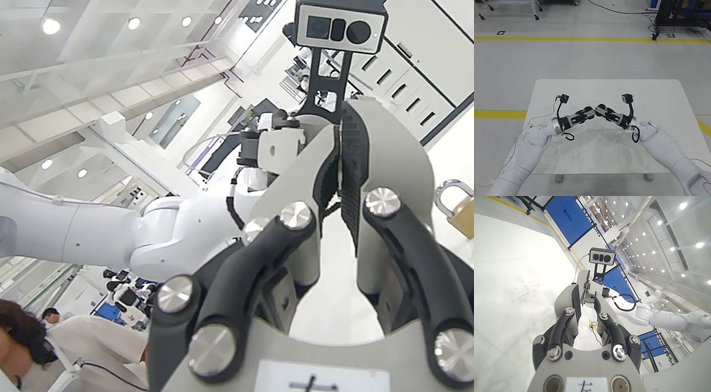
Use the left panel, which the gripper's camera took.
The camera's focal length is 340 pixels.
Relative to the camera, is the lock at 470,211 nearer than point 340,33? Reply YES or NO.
NO
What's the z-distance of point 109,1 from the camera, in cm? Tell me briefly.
The z-distance from the camera to point 109,1 is 429 centimetres.
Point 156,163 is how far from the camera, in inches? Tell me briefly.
From the viewpoint of this photo, point 156,163 is 217 inches away.
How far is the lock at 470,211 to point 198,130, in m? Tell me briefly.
Straight-line distance, the lock at 470,211 to point 198,130: 5.92 metres.
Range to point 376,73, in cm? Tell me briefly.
Point 376,73 has a depth from the camera of 193 centimetres.
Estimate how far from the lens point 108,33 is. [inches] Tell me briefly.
Measured from the camera, point 108,33 is 187 inches away.
